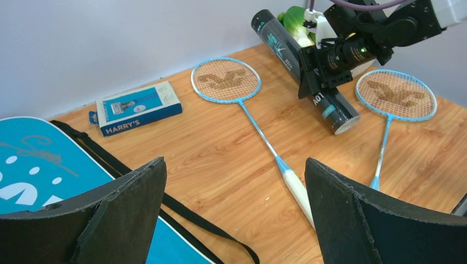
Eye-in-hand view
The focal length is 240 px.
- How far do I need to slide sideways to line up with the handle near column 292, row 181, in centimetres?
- About 10.2 centimetres to the right, I think.
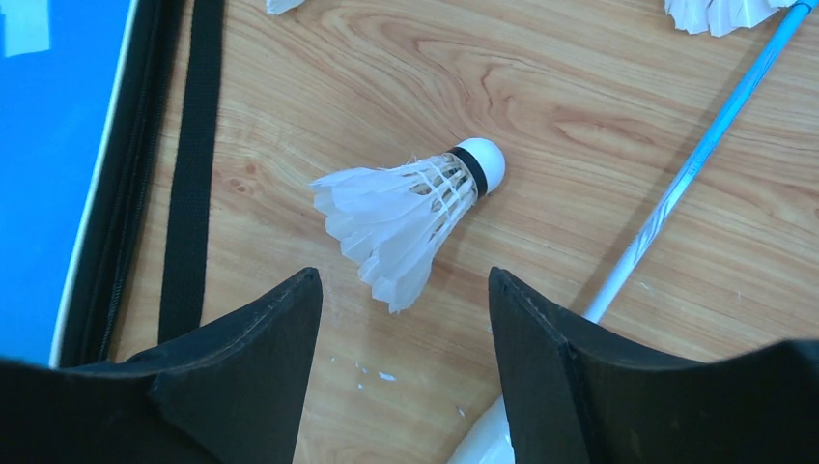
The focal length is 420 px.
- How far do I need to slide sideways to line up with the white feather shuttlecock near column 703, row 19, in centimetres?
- About 15.2 centimetres to the right, I think.
